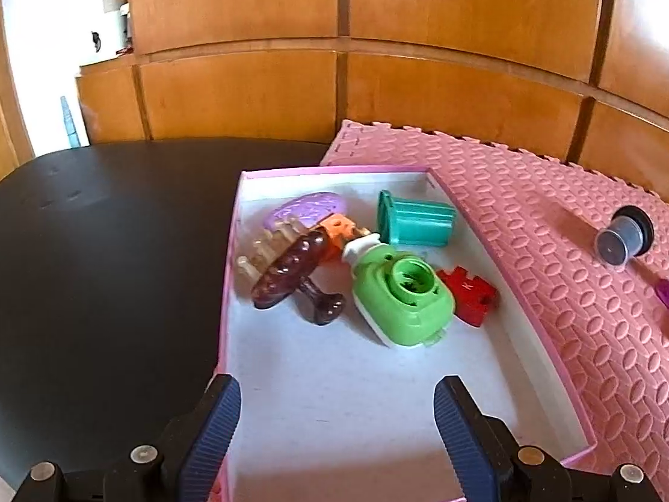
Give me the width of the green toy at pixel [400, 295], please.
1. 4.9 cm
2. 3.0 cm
1.
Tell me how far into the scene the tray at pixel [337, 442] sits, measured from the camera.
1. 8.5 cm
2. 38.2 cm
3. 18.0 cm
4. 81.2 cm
3.
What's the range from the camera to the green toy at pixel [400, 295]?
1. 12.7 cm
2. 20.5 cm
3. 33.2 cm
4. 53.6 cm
2.
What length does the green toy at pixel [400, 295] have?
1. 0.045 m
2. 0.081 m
2.
